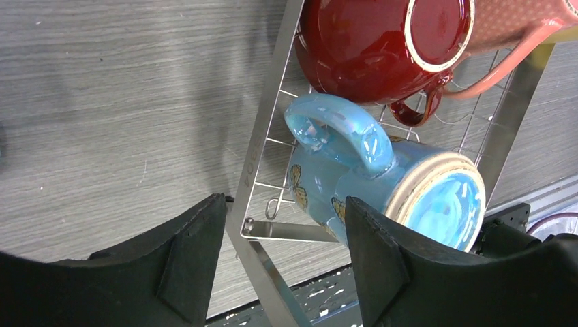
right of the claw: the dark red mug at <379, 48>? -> Yes.
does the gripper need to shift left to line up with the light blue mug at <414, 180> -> No.
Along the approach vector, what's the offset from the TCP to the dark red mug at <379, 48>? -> Roughly 8.0 cm.
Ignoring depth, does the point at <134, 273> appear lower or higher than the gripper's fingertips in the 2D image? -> Lower.
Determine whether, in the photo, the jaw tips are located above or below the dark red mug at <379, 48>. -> Below.
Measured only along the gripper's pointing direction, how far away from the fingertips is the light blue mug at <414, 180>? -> About 0.7 cm.
